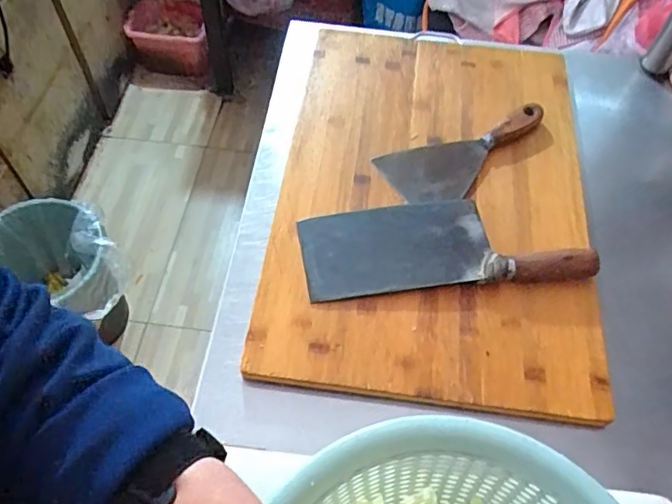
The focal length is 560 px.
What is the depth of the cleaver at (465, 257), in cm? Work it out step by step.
Edges: (305, 281), (597, 253)
Actual size ≈ 29.8 cm
Size in pixels = √((597 - 305)² + (281 - 253)²) = 293 px
Distance from the camera = focal length × actual size / size in pixels = 560 × 29.8 / 293 = 57.0 cm
